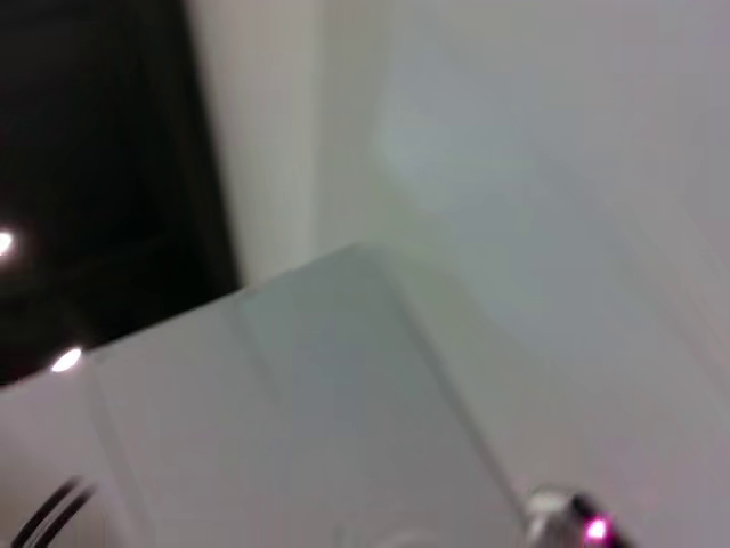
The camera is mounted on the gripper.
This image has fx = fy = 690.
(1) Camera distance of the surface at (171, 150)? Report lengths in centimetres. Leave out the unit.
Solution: 210.0
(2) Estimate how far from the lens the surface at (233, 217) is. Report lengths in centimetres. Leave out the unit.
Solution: 219.8
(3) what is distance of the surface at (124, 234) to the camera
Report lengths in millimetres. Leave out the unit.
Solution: 2647
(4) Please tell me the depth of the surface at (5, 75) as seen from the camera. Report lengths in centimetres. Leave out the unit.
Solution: 187.9
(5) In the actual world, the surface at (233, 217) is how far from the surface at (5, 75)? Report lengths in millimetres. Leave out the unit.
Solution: 725
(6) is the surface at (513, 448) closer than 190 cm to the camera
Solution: yes
